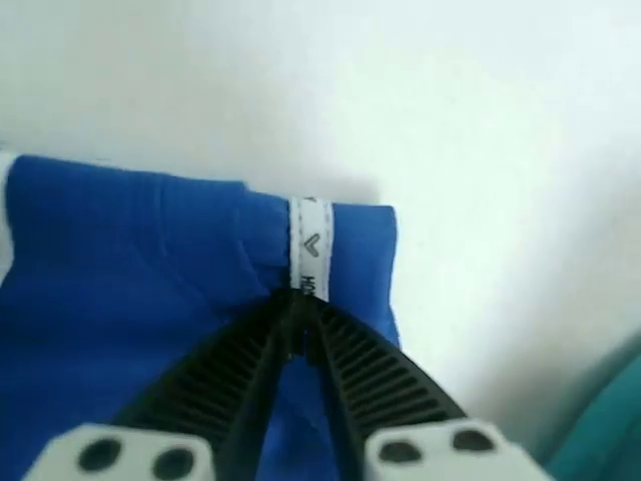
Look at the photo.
> Where along the depth axis is the little white tag at [308, 246], counting from the camera? A rough figure will do. Tell me briefly.
It's 116 mm away.
> Determine whether point [198, 92] is located at a distance greater than 240 mm from the camera. (yes/no)
no
> Say the depth of point [350, 341]. A rough figure will do. Tell me briefly.
Somewhere near 108 mm.
> distance from camera to point [575, 220]? A rough figure will do. Tell me briefly.
Approximately 128 mm.
> Given point [413, 406] and point [281, 428], return the one closer to the camera. Tell me briefly.
Looks like point [413, 406].
> Is point [136, 128] less than 50 mm from the camera? (yes/no)
no
